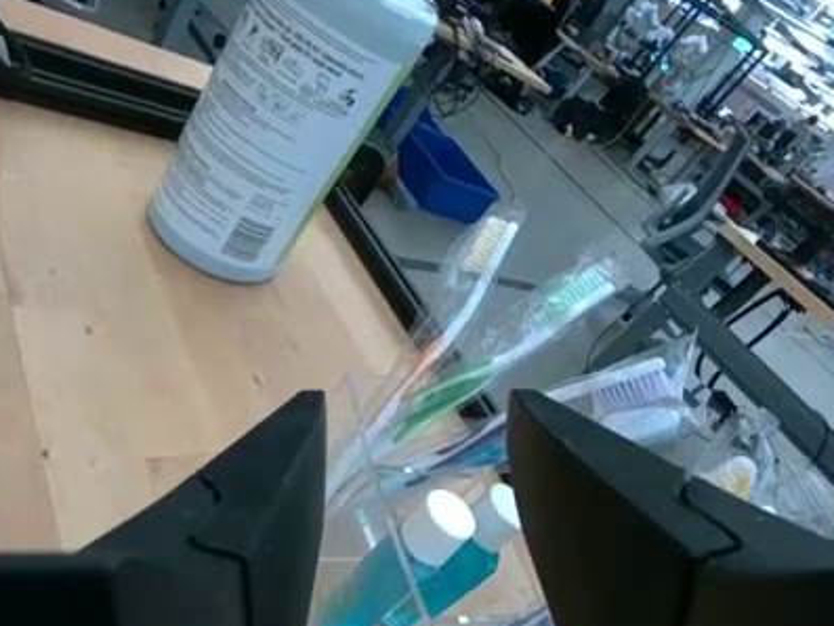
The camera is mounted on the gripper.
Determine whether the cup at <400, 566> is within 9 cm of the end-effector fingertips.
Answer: Nope
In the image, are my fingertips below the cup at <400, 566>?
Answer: Nope
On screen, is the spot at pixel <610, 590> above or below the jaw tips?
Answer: Below
